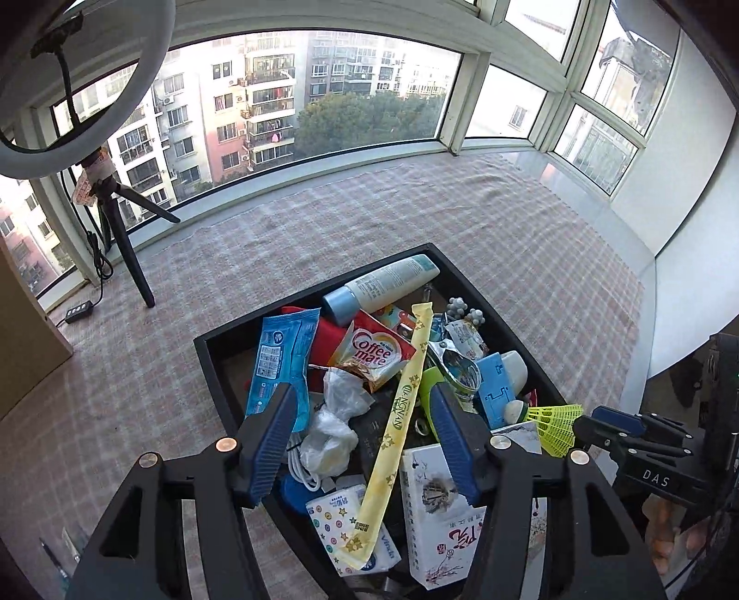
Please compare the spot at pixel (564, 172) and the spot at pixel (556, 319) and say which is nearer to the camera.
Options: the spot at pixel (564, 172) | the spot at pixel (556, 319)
the spot at pixel (556, 319)
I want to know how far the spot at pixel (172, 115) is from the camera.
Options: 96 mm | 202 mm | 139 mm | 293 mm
293 mm
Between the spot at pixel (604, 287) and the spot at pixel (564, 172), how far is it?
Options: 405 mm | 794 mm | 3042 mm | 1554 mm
794 mm
